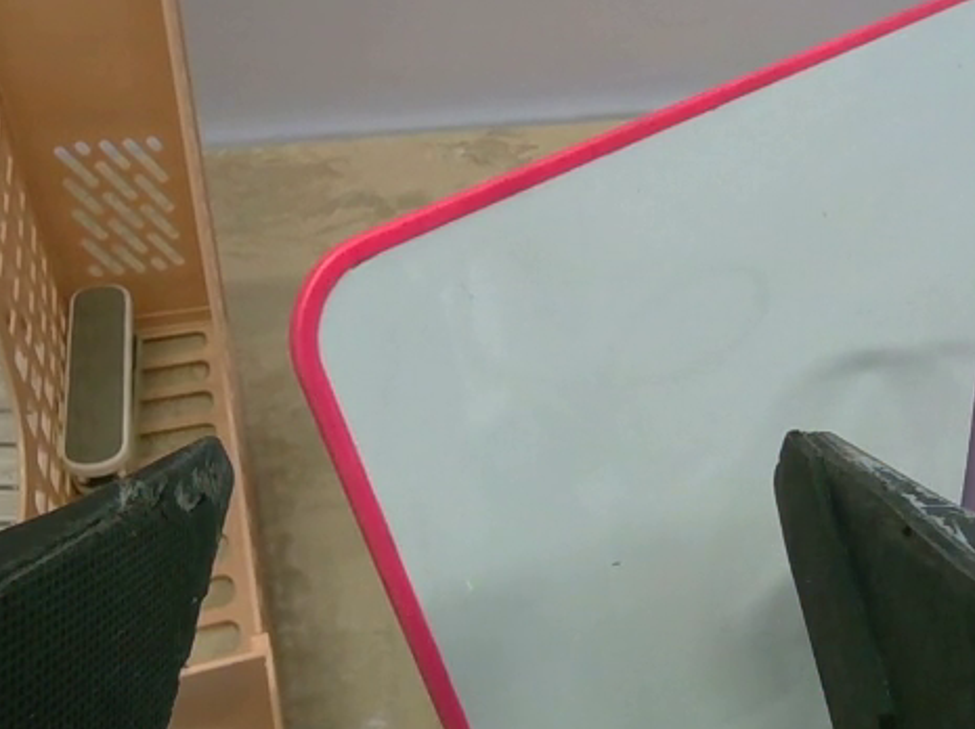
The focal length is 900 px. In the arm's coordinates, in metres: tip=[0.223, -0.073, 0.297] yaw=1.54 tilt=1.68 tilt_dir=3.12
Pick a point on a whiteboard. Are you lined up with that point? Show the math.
Whiteboard: pixel (711, 288)
Where the gripper would land if lowered vertically: below the picture
Offset right in the picture: about 0.066 m
Offset up in the picture: about 0.130 m
Picture right, in the arm's axes = (cos(yaw), sin(yaw)) = (cos(1.54), sin(1.54)) = (0.031, 1.000)
Picture up, in the arm's axes = (-sin(yaw), cos(yaw)) = (-1.000, 0.031)
Move = offset right * picture right + offset up * picture up = 0.066 * (0.031, 1.000) + 0.130 * (-1.000, 0.031) = (-0.128, 0.070) m
New position = tip + move = (0.223, -0.073) + (-0.128, 0.070) = (0.095, -0.003) m
Length of the move = sqrt((-0.128)^2 + 0.070^2) = 0.146 m
Lined up (within 0.02 m)? 0.146 >= 0.02, so no
